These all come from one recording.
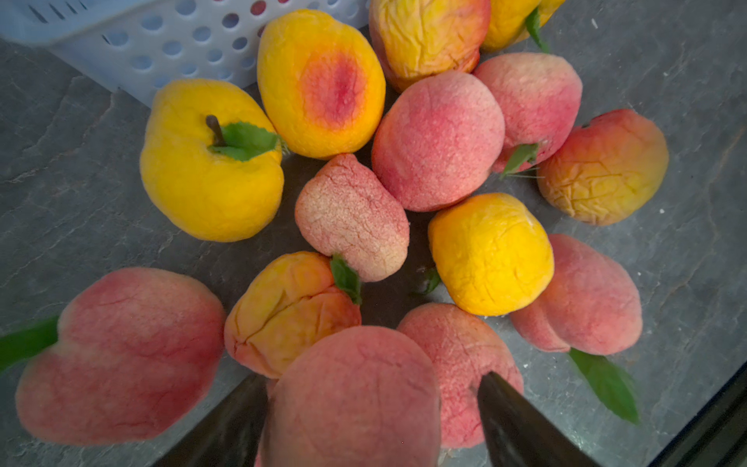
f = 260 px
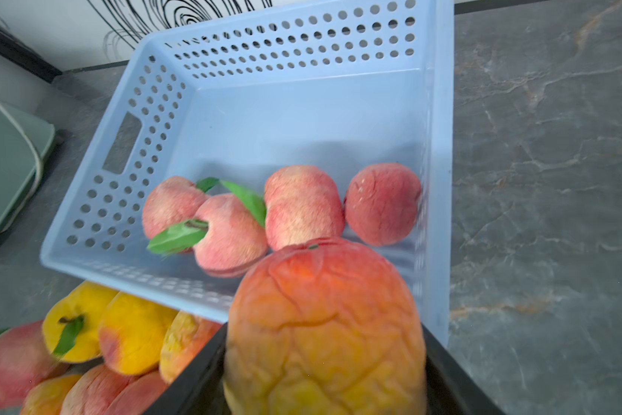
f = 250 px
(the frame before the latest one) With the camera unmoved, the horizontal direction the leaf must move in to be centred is left.
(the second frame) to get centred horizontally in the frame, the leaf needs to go right.
